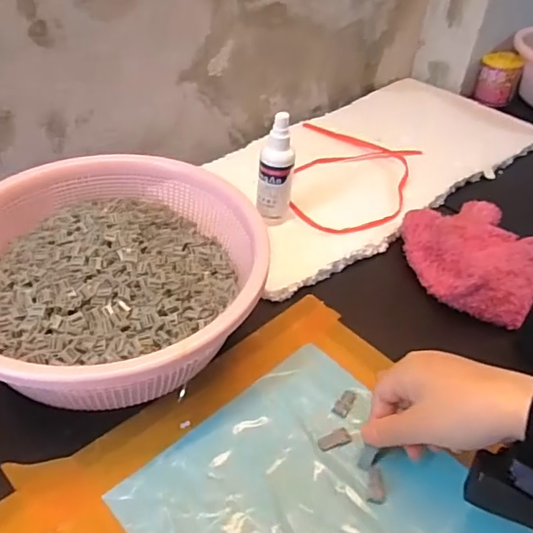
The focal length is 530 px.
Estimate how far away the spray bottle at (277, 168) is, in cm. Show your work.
Edges: (281, 111), (271, 224)
Actual span ≈ 12.2 cm
Apparent span = √((281 - 271)² + (224 - 111)²) = 113 px
Distance = focal length · actual span / apparent span = 530 · 12.2 / 113 = 57.2 cm
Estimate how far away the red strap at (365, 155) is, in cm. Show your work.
Edges: (294, 171), (403, 199)
Actual span ≈ 14.5 cm
Apparent span = √((403 - 294)² + (199 - 171)²) = 113 px
Distance = focal length · actual span / apparent span = 530 · 14.5 / 113 = 68.0 cm
